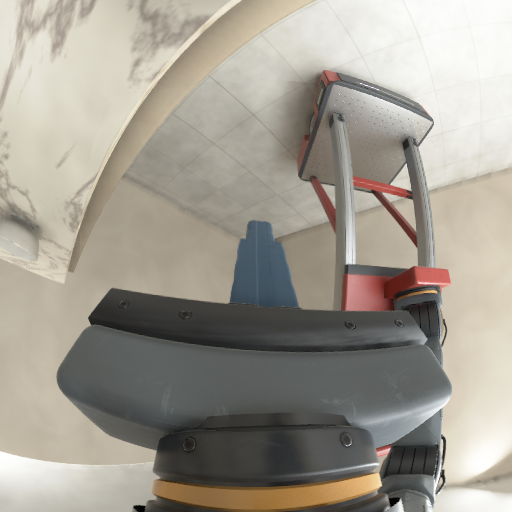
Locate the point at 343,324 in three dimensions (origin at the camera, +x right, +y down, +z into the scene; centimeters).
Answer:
(3.2, 2.5, 7.4)

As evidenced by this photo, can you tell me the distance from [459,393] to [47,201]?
179.1cm

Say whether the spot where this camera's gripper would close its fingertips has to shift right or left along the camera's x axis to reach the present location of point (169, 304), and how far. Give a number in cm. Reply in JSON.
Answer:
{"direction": "left", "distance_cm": 3.3}

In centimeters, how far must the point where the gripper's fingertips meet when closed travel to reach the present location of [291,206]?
153.9

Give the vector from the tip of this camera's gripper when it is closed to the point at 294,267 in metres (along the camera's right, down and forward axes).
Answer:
(0.328, 0.120, 1.699)

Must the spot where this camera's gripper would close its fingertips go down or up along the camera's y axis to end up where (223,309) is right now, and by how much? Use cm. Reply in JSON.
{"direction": "down", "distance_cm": 4.0}

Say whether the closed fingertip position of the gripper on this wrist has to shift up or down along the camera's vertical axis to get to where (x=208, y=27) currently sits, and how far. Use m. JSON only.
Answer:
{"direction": "up", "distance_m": 0.142}

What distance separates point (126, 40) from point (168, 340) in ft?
0.481

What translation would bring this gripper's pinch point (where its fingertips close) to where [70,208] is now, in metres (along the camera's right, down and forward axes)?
(-0.240, -0.040, 0.007)

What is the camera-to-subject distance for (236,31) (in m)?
0.102

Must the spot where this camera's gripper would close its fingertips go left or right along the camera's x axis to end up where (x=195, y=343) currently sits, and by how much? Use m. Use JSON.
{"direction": "left", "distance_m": 0.021}

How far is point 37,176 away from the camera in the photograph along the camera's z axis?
0.152 m

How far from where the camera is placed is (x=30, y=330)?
0.718 meters

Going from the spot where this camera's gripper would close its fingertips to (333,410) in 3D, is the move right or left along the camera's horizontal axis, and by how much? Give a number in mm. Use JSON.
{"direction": "right", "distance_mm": 17}

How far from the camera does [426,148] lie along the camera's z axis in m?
0.960

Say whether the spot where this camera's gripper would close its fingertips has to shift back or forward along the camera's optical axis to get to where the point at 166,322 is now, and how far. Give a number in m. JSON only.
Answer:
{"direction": "back", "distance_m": 0.141}

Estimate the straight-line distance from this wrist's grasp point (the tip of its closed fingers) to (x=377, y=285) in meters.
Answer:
0.554

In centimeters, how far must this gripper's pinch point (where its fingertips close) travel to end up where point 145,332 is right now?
15.7

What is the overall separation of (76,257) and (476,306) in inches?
77.12

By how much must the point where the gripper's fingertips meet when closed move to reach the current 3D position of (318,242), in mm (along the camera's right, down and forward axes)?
(521, -92, 1620)
